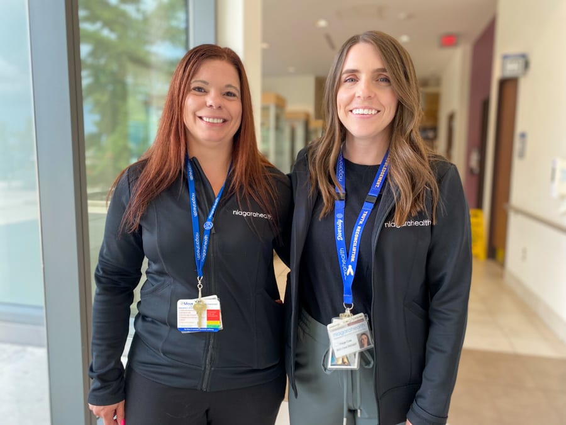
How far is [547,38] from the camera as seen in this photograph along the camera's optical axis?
4246mm

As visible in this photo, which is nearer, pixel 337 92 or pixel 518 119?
pixel 337 92

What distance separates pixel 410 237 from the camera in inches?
45.9

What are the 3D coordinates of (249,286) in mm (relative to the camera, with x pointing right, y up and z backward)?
(-94, -211, -1236)

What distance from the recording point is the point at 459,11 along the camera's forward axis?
6.54m

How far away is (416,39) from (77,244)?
26.5 ft

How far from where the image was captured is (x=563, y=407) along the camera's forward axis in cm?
264

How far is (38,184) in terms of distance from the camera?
1617mm

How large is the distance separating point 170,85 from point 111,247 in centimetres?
50

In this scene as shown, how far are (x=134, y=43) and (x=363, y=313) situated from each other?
176 inches

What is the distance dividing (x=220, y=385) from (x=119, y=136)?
4.21 meters

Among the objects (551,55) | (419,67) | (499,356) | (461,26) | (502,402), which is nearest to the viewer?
(502,402)

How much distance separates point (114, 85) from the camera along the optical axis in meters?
4.80

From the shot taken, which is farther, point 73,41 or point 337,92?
point 73,41

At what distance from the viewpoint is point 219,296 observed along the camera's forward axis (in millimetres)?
1211

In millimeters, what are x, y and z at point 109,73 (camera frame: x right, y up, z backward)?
(-1897, 1509, -4750)

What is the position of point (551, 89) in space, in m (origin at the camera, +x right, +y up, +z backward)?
(2.54, 1.17, -4.12)

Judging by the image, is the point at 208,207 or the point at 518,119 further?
the point at 518,119

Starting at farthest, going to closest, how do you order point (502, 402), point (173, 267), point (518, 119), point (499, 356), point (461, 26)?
point (461, 26) → point (518, 119) → point (499, 356) → point (502, 402) → point (173, 267)

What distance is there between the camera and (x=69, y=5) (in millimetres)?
1507

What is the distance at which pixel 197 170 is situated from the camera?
1289mm

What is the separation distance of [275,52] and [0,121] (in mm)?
8100

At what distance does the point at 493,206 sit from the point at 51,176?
602 centimetres
